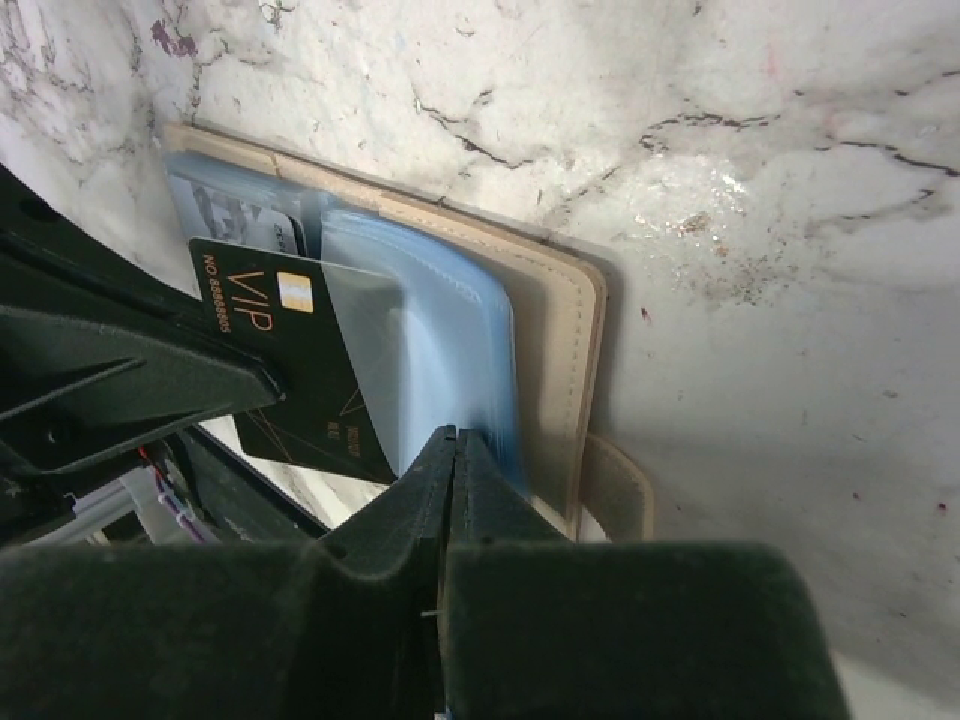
end effector lateral offset to the dark VIP credit card at pixel (264, 299): Left 5.0 cm
forward gap from the fingertips along the gripper's pointing direction to the dark VIP credit card at pixel (264, 299): 2.8 cm
